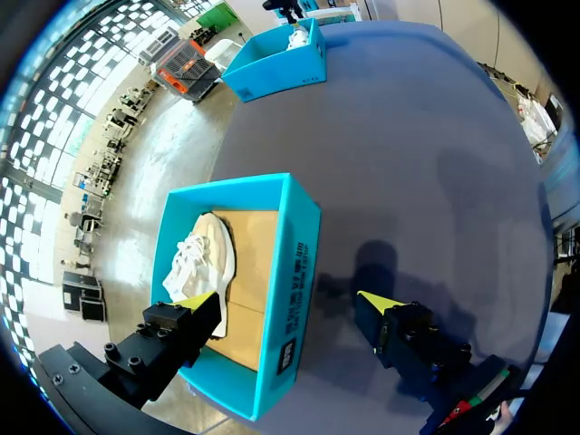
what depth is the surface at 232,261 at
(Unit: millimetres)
around 387 mm

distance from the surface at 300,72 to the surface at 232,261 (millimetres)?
around 541 mm

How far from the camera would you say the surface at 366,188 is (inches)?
around 13.1 in

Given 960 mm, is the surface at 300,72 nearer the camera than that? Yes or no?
yes

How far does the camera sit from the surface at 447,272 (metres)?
around 0.234 m

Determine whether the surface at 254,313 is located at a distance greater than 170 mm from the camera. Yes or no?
yes

